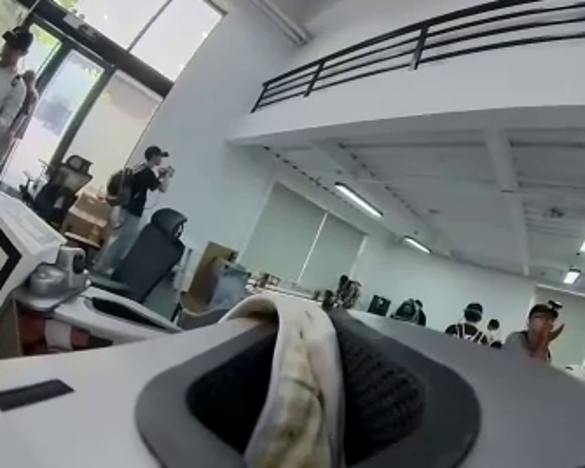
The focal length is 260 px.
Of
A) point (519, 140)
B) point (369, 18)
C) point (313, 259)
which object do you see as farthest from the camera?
point (313, 259)

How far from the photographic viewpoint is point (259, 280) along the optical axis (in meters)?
5.485

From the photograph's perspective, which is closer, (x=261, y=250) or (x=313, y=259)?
(x=261, y=250)

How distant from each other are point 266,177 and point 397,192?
2409 mm

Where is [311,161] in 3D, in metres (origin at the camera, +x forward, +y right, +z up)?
(4.249, 0.313, 1.195)

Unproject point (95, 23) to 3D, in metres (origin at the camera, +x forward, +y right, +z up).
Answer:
(2.948, -3.375, 3.221)

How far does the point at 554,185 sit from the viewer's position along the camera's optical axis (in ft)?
5.800

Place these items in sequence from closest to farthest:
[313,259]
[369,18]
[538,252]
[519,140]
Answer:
[519,140], [369,18], [538,252], [313,259]

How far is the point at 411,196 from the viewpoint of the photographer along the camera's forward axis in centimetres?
373.1

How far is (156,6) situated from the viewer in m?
3.275

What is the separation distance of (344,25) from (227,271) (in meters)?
4.279

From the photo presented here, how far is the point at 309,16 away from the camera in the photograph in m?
3.721

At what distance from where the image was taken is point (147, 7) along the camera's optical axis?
3223 millimetres

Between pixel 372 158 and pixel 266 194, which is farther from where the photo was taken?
pixel 266 194

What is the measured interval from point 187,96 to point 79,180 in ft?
7.125

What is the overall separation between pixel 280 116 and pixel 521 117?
8.741 ft

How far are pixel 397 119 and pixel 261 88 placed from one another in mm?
3557

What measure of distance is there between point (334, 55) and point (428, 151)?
1792mm

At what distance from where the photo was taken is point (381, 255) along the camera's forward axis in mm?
6821

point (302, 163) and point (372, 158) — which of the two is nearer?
point (372, 158)

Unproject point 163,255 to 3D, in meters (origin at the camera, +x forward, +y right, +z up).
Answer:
(1.540, -0.771, -0.147)

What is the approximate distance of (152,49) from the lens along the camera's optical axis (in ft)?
11.490

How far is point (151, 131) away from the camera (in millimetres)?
3758
